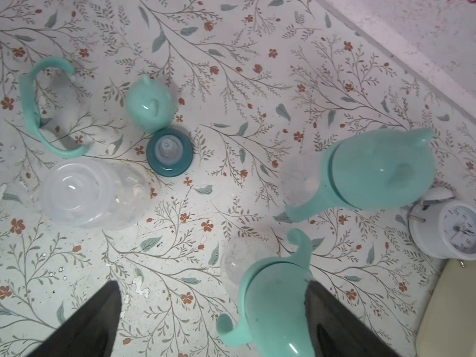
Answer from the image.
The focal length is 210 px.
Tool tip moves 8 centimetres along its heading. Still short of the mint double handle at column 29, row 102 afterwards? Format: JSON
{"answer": true}
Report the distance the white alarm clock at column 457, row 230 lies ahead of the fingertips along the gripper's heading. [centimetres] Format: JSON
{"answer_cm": 19.3}
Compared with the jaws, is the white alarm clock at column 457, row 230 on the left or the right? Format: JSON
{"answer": "right"}
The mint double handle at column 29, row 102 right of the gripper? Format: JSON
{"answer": false}
